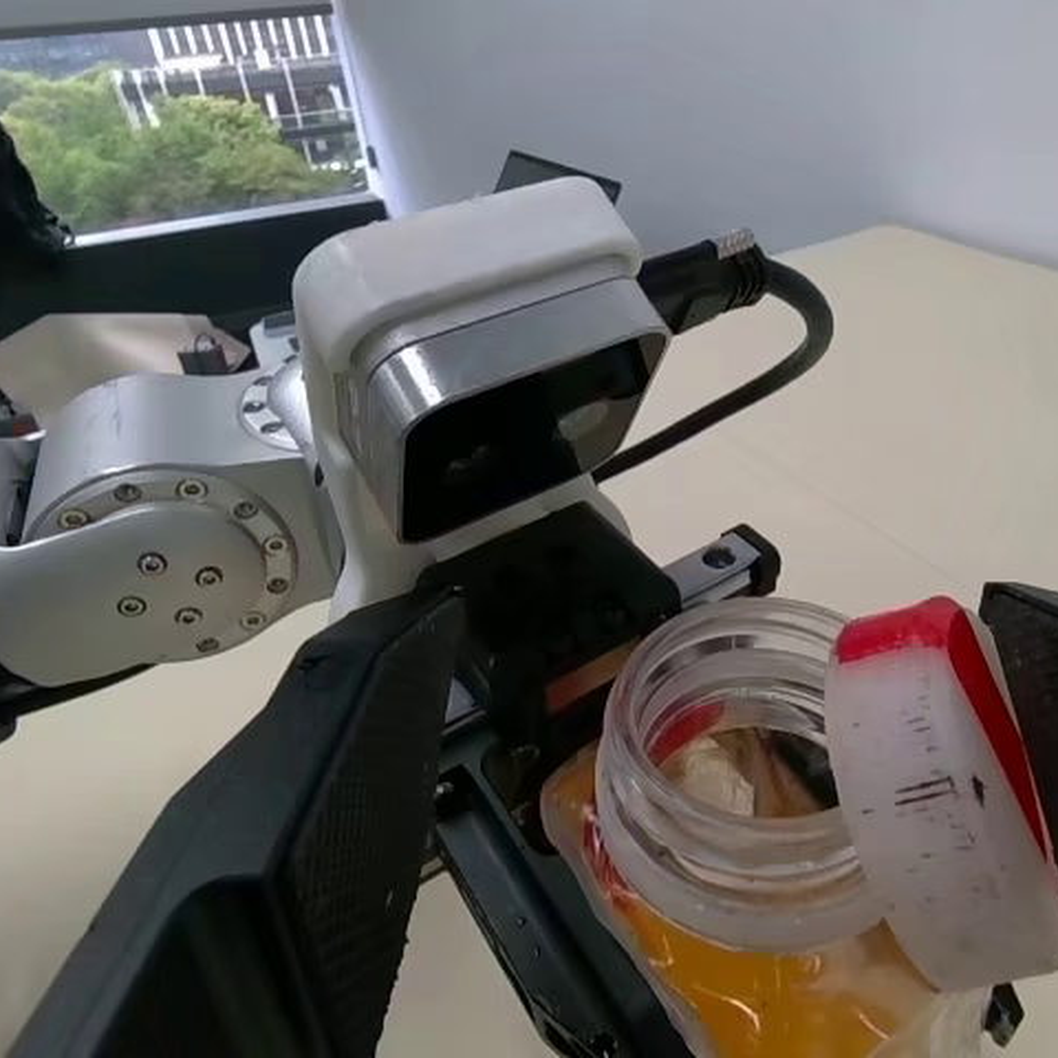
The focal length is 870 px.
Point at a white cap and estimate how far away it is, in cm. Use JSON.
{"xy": [940, 803], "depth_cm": 8.4}
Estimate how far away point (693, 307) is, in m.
0.156
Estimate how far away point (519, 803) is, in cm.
13.5
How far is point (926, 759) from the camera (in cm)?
8.6
